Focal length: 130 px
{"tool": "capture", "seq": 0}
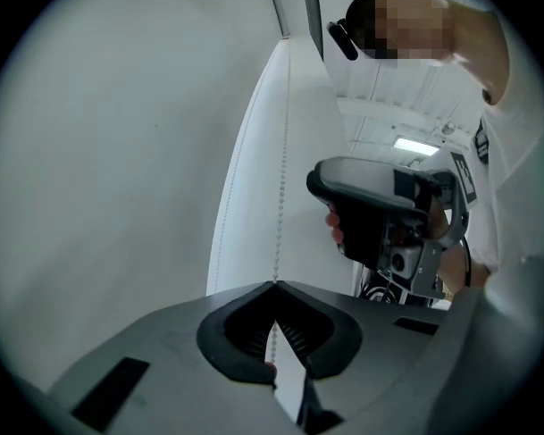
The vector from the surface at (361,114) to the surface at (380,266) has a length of 195.6 cm.
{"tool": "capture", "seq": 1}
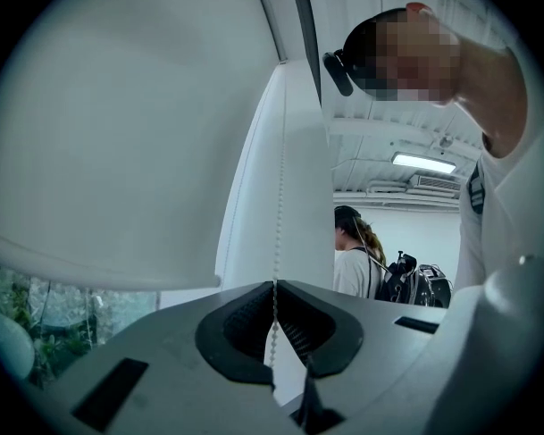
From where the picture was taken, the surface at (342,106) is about 116.7 cm away.
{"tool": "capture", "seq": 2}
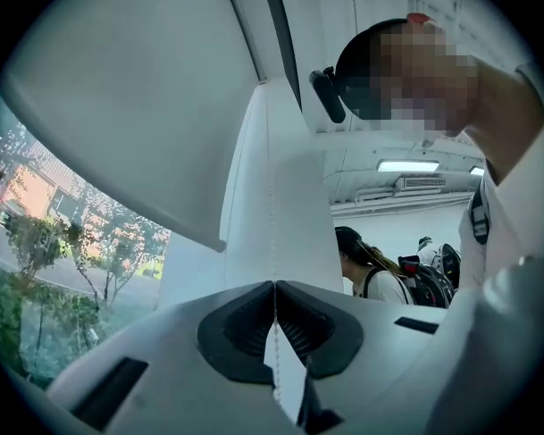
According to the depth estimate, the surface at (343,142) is 143.6 cm from the camera.
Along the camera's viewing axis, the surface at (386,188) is 222.3 cm out.
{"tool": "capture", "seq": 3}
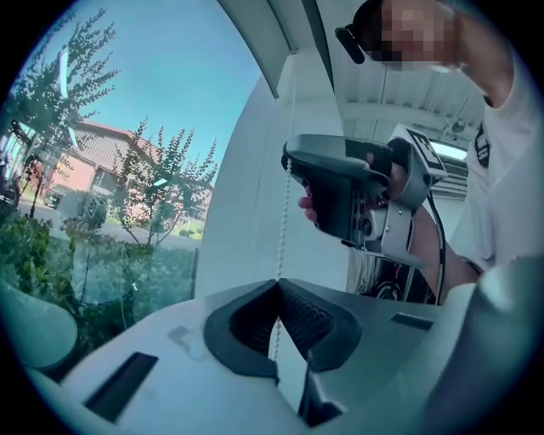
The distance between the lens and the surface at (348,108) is 111.1 cm.
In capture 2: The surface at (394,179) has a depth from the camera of 205.5 cm.
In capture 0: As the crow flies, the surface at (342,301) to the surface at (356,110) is 198.2 cm.
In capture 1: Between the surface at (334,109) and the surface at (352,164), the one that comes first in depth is the surface at (334,109).
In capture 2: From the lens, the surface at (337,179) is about 218.8 cm away.
